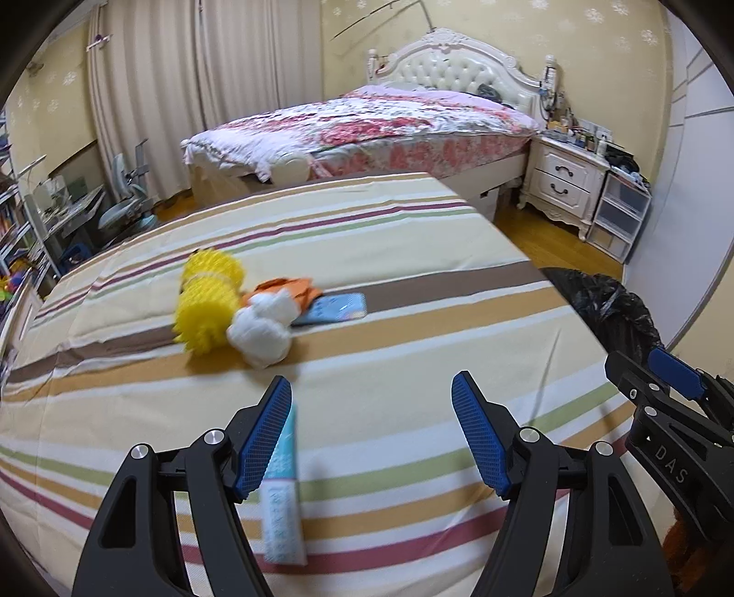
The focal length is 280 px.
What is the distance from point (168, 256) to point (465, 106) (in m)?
1.70

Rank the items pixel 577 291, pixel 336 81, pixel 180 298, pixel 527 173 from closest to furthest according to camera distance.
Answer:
pixel 180 298 < pixel 577 291 < pixel 527 173 < pixel 336 81

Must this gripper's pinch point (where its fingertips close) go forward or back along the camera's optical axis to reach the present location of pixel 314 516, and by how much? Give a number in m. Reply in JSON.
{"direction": "back", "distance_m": 0.023}

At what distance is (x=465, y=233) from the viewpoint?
268 mm

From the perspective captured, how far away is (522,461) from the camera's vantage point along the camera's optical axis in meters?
0.06

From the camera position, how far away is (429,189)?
0.35m

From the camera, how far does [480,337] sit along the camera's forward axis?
0.18 m

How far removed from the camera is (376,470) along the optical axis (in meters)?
0.12

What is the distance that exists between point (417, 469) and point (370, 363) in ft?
0.23

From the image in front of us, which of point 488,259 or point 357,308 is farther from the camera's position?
point 488,259

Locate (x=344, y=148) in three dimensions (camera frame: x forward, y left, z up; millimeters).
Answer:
(639, 67, 411)

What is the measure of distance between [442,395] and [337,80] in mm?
3587

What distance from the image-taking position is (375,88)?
1.90 metres

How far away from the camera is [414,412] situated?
0.481ft

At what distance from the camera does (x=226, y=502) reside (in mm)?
50

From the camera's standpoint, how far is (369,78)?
7.234 feet

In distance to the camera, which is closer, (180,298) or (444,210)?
(180,298)

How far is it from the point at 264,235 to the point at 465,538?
1.030 ft

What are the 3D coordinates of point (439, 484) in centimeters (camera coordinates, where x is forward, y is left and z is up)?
(11.7, -3.4, -8.7)

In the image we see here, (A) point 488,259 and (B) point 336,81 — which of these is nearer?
(A) point 488,259

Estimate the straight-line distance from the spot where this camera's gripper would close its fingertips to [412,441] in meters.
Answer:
0.04

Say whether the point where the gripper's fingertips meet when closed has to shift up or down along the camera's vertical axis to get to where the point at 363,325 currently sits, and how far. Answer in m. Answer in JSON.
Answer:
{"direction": "up", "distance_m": 0.023}

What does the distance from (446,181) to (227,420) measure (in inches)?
43.35

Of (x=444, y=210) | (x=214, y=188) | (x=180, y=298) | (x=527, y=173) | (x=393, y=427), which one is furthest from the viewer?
(x=527, y=173)

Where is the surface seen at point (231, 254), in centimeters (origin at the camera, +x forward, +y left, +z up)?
(26.7, 14.7, 5.7)

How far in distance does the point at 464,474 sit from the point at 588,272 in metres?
1.59

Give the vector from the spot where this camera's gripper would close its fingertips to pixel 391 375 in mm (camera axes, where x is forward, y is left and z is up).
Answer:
(33, -12, -5)
